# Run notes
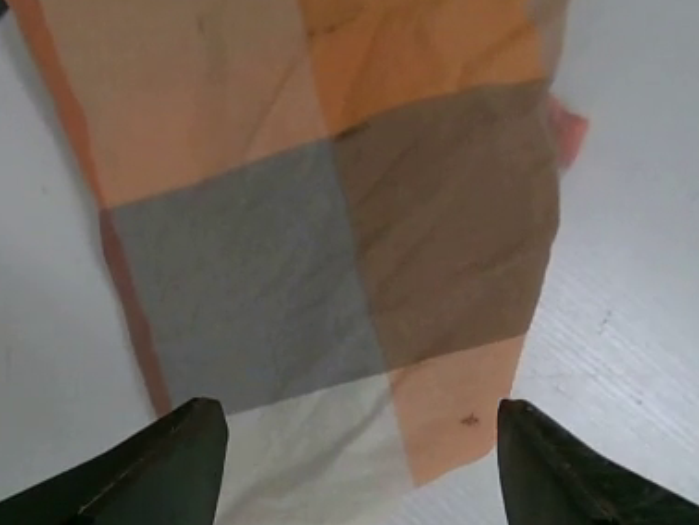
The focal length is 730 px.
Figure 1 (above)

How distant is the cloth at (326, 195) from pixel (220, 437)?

16.1 centimetres

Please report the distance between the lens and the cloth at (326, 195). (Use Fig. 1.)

29.5 centimetres

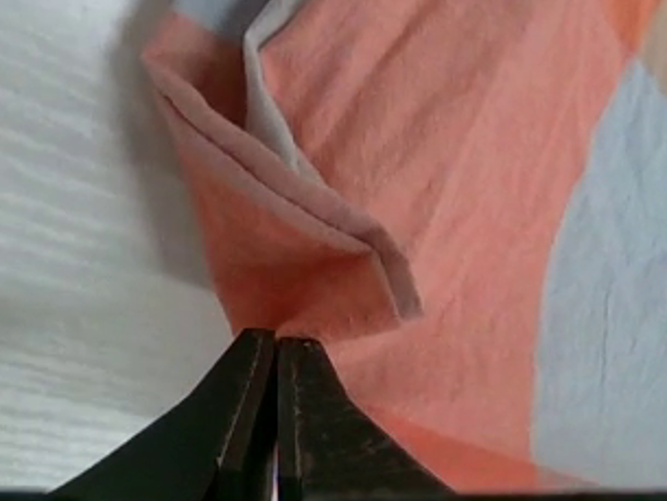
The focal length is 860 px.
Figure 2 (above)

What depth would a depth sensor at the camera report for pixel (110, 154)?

14.6 centimetres

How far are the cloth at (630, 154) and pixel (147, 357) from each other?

14.8 centimetres

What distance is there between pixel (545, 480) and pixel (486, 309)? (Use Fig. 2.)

7.4 centimetres

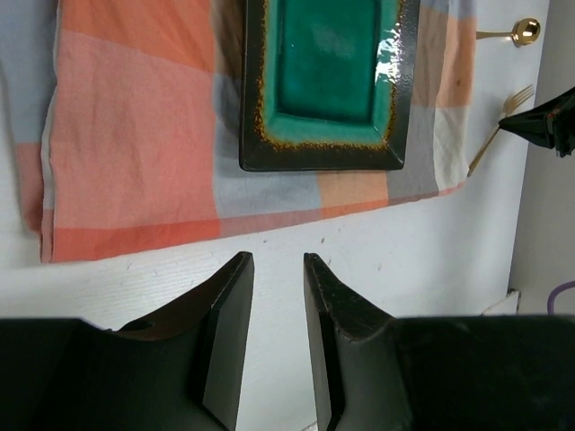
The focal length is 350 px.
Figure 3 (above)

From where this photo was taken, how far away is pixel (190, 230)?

24.4 centimetres

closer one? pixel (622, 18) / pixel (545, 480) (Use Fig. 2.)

Pixel (622, 18)

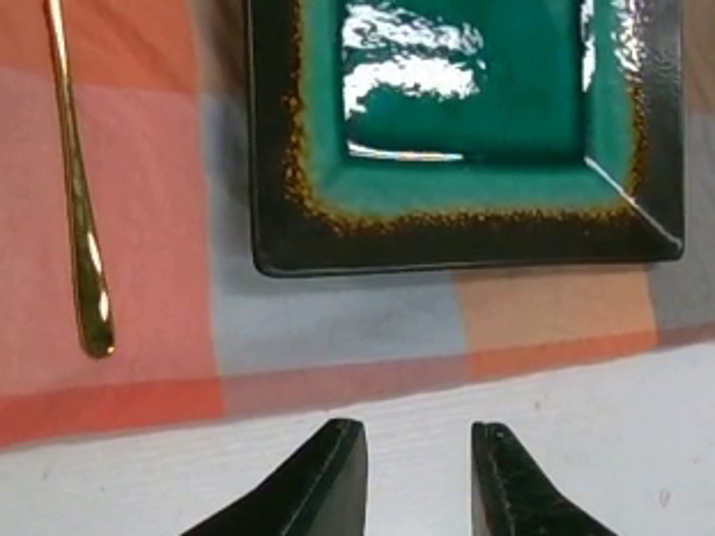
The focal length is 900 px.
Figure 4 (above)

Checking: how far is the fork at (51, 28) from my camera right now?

30.9 centimetres

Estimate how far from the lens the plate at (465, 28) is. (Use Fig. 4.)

37.6 centimetres

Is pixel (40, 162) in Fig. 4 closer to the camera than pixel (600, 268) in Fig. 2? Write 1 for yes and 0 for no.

0

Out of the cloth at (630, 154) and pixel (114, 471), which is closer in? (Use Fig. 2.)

Pixel (114, 471)

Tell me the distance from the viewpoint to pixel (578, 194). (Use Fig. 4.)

39.1 centimetres

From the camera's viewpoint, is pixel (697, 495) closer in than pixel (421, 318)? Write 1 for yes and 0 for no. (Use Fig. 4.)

0

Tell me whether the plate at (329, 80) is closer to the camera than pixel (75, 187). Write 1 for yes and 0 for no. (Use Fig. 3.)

0

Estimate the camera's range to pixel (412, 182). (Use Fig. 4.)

35.9 centimetres

